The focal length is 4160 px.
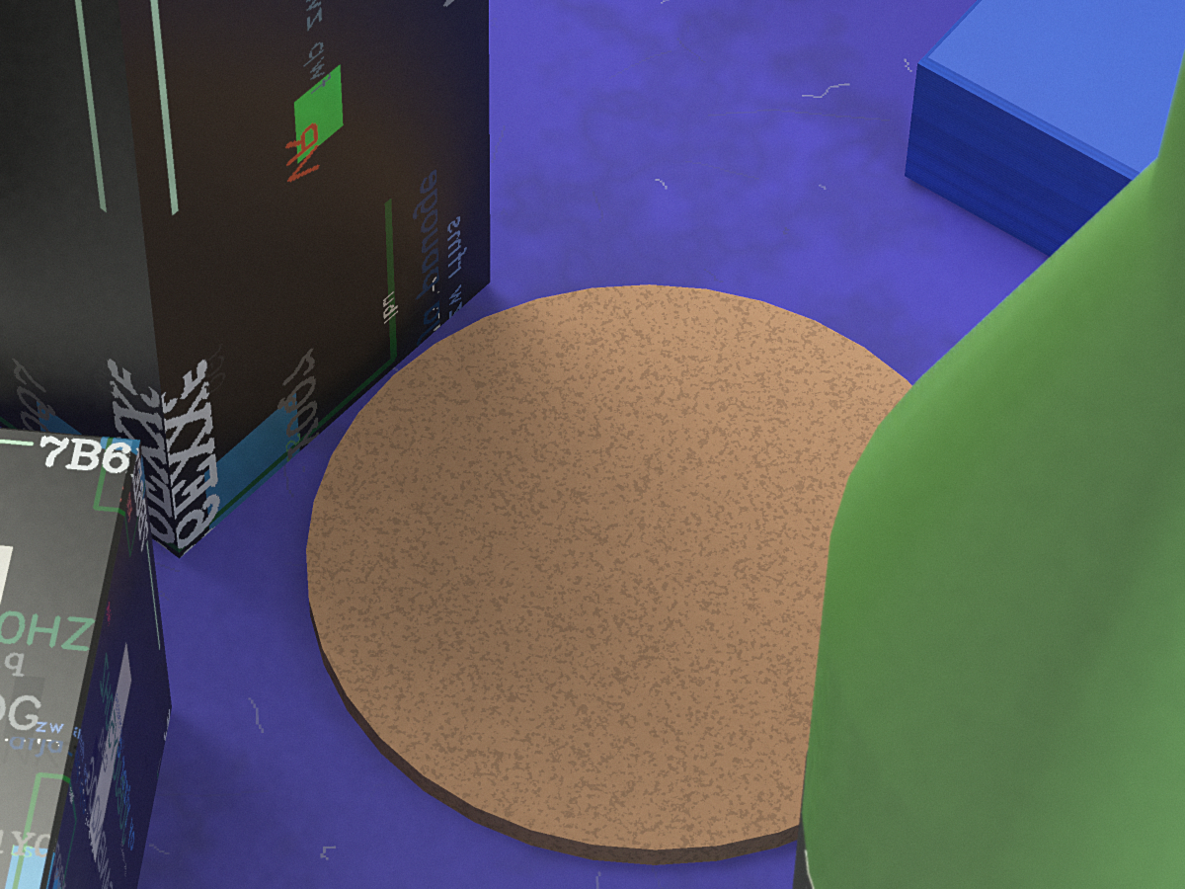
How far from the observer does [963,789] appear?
13.72 inches

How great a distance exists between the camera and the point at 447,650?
0.582 m

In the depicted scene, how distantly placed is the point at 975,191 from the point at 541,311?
2.73 inches

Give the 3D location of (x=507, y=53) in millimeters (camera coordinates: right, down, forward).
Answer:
(-13, -61, 655)

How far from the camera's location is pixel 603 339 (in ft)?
2.021

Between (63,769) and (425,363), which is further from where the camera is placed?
(425,363)

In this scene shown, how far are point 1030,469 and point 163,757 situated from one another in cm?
26.0

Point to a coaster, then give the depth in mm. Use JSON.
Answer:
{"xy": [597, 566], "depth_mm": 591}

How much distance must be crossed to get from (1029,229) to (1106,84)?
0.087 feet

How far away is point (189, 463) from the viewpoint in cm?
58.1

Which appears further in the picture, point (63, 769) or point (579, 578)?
point (579, 578)

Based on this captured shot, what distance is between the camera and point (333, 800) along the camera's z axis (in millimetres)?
572

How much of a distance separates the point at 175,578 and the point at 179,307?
5.4 centimetres

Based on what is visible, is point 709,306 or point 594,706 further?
point 709,306

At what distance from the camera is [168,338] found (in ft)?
1.828

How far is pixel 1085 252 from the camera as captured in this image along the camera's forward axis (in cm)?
33.7

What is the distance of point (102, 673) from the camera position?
516mm

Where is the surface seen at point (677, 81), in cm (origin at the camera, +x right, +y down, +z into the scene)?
(1.3, -5.7, 65.2)
